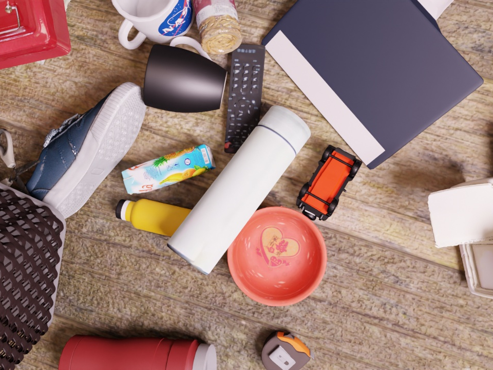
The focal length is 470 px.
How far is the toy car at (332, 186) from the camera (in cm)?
62.1
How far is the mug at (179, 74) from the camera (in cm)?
64.1
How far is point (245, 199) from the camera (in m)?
0.569
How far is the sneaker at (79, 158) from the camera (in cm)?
65.6
